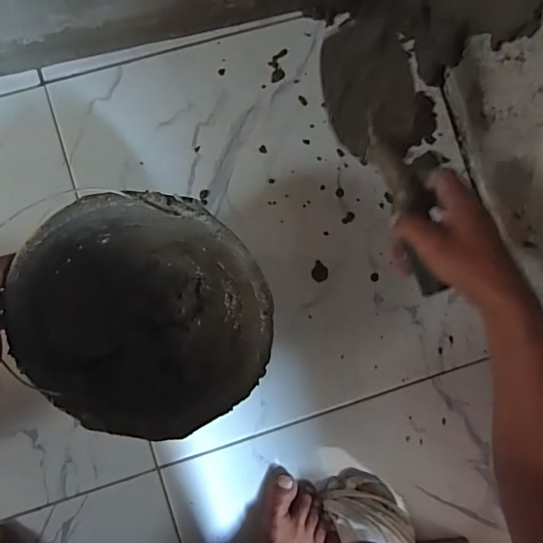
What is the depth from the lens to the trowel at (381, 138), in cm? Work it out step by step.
Edges: (375, 17), (425, 296)
True size parallel to the image plane ≈ 27.0 cm
Size in pixels = √((425 - 375)² + (296 - 17)²) = 283 px
Focal length ≈ 470 px
Distance from the camera = focal length × true size / size in pixels = 470 × 27.0 / 283 = 44.8 cm
